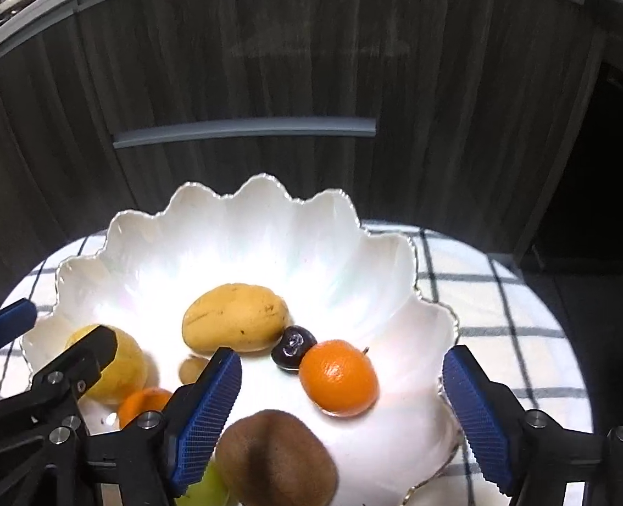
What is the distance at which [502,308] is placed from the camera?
24.6cm

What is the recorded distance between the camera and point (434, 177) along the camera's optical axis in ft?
2.166

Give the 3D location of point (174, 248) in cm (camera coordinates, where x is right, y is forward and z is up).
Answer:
(-11.3, 26.6, 0.4)

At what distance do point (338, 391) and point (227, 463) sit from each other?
71 mm

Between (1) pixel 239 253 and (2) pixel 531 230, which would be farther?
(2) pixel 531 230

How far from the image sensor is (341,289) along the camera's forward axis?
0.241 metres

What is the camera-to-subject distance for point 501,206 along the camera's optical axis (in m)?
0.688

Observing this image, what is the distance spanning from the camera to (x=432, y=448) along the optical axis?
0.431 ft

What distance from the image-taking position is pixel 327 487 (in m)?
0.140

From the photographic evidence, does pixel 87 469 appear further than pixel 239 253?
No

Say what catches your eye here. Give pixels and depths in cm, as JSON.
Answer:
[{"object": "kiwi", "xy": [276, 464], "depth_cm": 13.8}, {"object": "white scalloped bowl", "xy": [248, 211], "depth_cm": 26.8}]

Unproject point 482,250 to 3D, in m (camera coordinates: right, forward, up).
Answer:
(0.441, 0.799, 0.007)

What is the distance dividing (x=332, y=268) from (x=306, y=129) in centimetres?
44.1

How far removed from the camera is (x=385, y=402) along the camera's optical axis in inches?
7.27

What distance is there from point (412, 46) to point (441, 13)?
0.082 m

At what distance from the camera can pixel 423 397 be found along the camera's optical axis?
0.159 meters

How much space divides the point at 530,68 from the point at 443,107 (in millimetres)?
192

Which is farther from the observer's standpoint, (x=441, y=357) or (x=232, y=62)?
(x=232, y=62)
